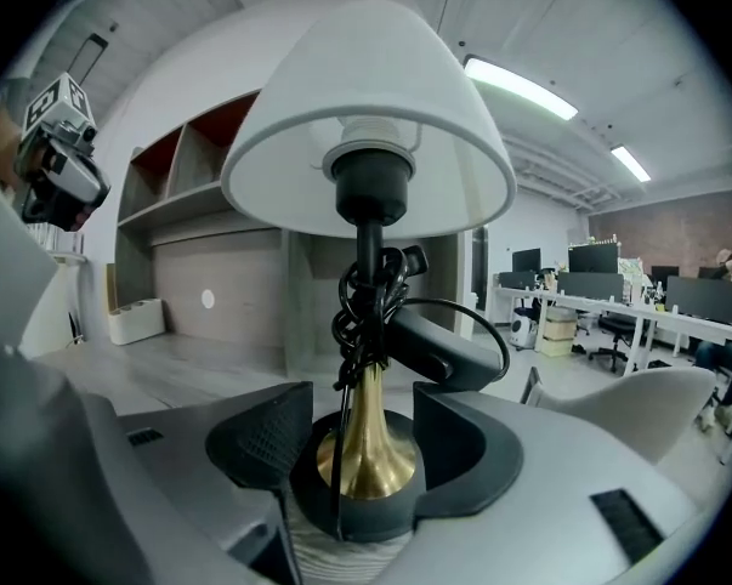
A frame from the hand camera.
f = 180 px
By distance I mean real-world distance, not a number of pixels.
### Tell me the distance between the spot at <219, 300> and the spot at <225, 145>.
433 millimetres

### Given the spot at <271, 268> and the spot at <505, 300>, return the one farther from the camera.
the spot at <505, 300>

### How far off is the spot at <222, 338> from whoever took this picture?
408 millimetres

